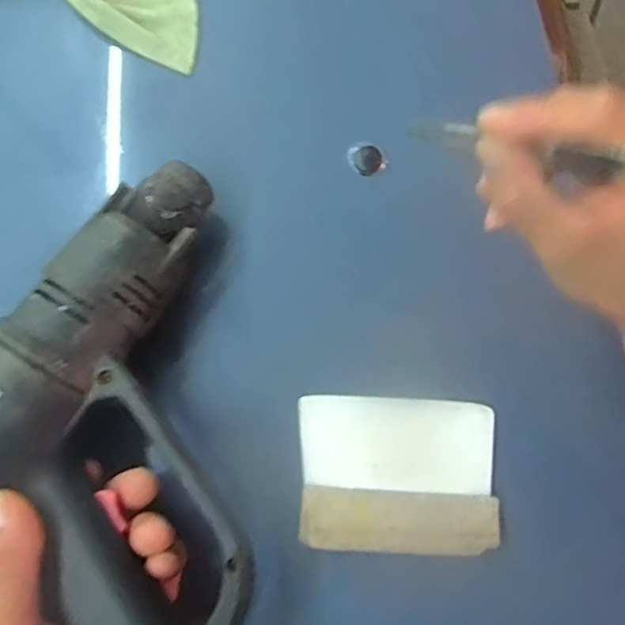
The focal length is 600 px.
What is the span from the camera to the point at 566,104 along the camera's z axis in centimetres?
24.9

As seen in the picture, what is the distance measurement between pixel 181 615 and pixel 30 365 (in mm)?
124

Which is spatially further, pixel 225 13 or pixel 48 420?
pixel 225 13

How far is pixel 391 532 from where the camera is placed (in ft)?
0.972

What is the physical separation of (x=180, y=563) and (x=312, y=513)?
69 millimetres

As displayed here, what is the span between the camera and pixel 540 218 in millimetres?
269

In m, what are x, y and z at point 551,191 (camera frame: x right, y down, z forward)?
(0.105, -0.053, 0.265)

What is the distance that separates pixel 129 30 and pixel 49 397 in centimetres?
25.5

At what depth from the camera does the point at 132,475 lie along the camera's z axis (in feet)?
0.906

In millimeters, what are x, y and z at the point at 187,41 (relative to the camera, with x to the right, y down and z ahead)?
(-82, -177, 395)

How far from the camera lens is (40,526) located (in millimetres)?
250

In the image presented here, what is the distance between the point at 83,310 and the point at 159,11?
0.230 meters

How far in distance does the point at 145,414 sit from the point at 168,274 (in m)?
0.073

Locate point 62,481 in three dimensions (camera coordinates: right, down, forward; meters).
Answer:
(-0.109, 0.074, 0.264)

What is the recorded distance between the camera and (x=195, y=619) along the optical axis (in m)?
0.247

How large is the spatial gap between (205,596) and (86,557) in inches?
2.06

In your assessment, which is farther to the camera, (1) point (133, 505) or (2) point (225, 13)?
(2) point (225, 13)

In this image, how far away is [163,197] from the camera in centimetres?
30.9

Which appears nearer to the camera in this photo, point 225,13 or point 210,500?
point 210,500

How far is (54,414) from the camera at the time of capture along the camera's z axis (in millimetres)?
269

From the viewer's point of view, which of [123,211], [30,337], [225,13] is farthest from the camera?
[225,13]

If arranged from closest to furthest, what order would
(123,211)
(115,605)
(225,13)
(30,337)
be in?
(115,605)
(30,337)
(123,211)
(225,13)

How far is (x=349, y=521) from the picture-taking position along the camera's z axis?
0.974ft
